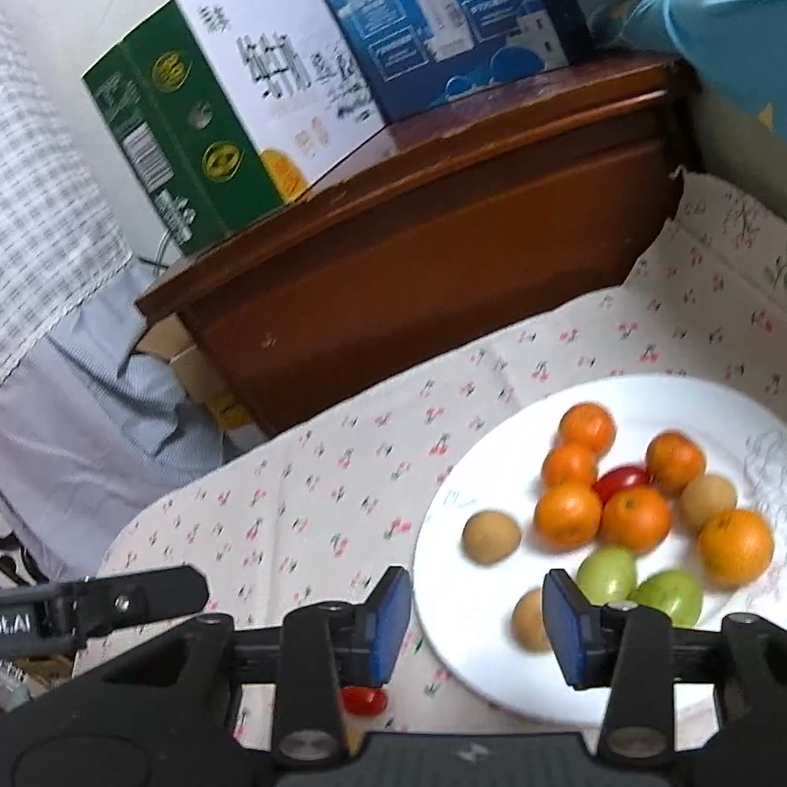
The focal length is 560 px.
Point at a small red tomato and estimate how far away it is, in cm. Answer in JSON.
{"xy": [618, 478], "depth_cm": 26.7}
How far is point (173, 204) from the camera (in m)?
0.37
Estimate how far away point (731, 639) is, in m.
0.08
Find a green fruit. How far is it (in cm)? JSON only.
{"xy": [672, 593], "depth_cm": 20.2}
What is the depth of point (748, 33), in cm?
20.2
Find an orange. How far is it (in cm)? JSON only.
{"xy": [734, 542], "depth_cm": 20.4}
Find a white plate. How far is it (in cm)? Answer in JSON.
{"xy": [464, 603], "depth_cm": 26.5}
